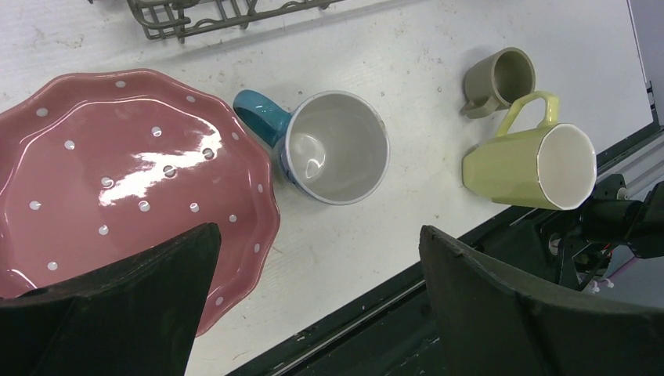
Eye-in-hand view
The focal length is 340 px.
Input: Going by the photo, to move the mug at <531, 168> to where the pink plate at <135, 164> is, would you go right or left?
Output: Left
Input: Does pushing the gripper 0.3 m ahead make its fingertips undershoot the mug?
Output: No
